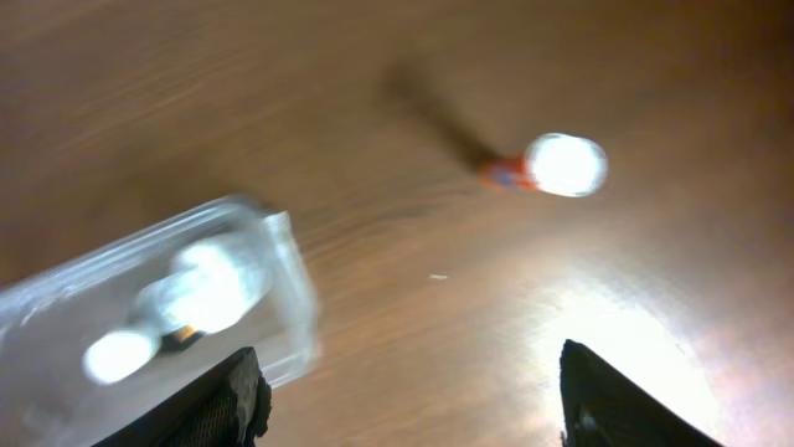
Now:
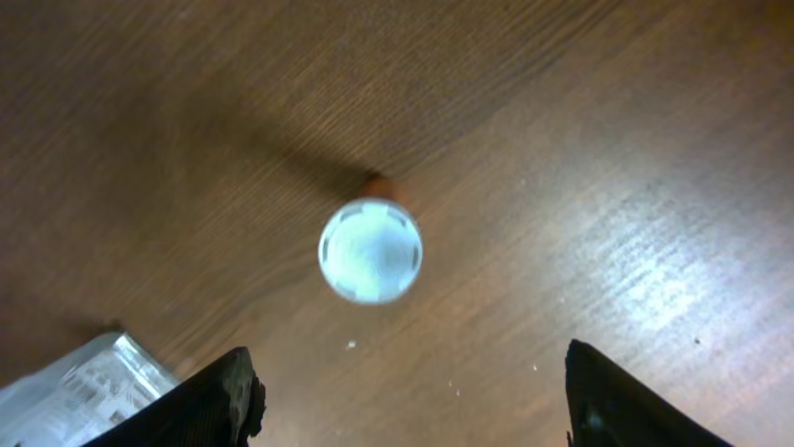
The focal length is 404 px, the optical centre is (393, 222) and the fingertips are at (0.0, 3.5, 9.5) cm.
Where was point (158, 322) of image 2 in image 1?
[301, 214]
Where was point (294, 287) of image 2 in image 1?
[414, 219]
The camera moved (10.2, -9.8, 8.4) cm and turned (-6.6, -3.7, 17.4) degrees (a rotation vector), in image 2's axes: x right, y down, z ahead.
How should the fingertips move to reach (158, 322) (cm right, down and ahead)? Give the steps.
Match in image 1: (301, 214)
Lens distortion: small
Without the rotation = (301, 214) rotated by (6.6, 3.7, -17.4) degrees = (322, 192)
Parallax in x = 322 − 158 = 164 px
Pixels from centre = 322 − 393 = -71 px
Depth = (focal length × move right − pixels from centre × move ahead) ÷ parallax = (404 × 10.2 − (-71) × 8.4) ÷ 164 = (4120.8 − (-596.4)) ÷ 164 = 4717.2 ÷ 164 = 28.8 cm
Right of the camera ≈ -17.0 cm
Down from the camera ≈ 7.2 cm
Offset = (right, down, depth) − fingertips = (-17.0, 7.2, 28.8) − (0.0, 3.5, 9.5) = (-17.0, 3.7, 19.3) cm
Between the fingers? no
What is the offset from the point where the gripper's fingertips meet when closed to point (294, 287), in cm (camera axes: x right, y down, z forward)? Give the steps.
Match in image 1: (414, 219)
Lens distortion: small
Without the rotation = (414, 219) rotated by (6.6, 3.7, -17.4) degrees = (431, 163)
Parallax in x = 431 − 294 = 137 px
Pixels from centre = 431 − 393 = 38 px
Depth = (focal length × move right − pixels from centre × move ahead) ÷ parallax = (404 × 10.2 − 38 × 8.4) ÷ 137 = (4120.8 − 319.2) ÷ 137 = 3801.6 ÷ 137 = 27.7 cm
Right of the camera = (x − centre x) × depth ÷ focal length = (294 − 393) × 27.7 ÷ 404 = -6.8 cm
Down from the camera = (y − centre y) × depth ÷ focal length = (287 − 222) × 27.7 ÷ 404 = 4.5 cm
Offset = (right, down, depth) − fingertips = (-6.8, 4.5, 27.7) − (0.0, 3.5, 9.5) = (-6.8, 1.0, 18.2) cm
Between the fingers? no
